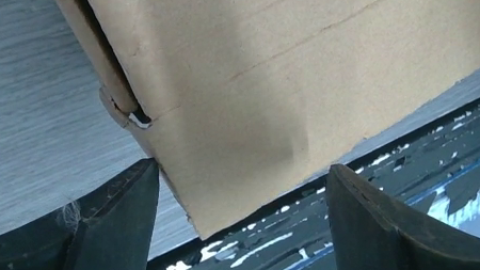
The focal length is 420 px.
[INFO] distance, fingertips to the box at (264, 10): 2.1 inches
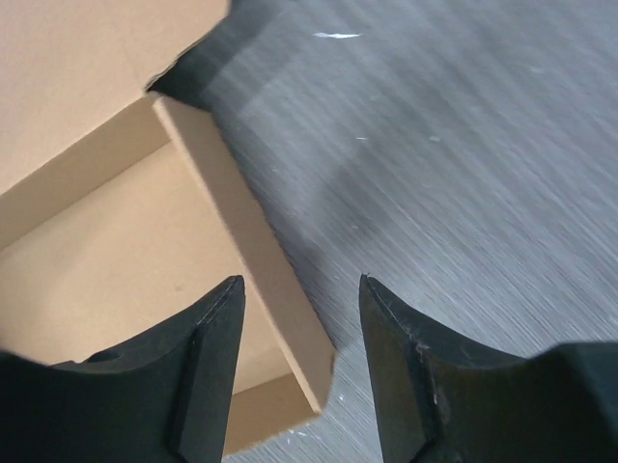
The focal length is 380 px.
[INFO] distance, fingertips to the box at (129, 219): 6.7 inches
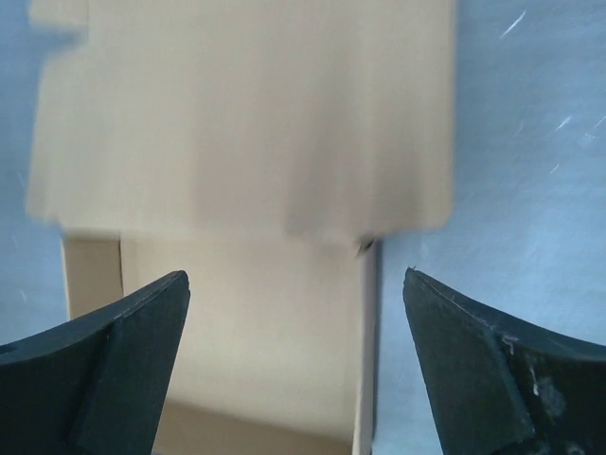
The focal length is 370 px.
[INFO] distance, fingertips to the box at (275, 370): 8.6 inches
